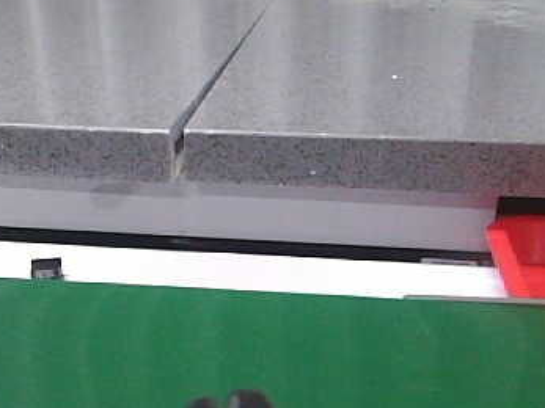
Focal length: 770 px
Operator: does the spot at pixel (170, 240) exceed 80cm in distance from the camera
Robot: no
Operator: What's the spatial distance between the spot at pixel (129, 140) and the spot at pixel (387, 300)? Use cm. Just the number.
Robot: 23.9
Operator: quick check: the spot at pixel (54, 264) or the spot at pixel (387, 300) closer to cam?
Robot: spot at pixel (387, 300)
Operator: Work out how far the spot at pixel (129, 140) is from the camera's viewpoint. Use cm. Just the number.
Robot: 53.4
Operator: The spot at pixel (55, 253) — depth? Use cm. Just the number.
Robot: 56.5
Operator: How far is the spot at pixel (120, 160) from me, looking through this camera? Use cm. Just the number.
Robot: 54.1
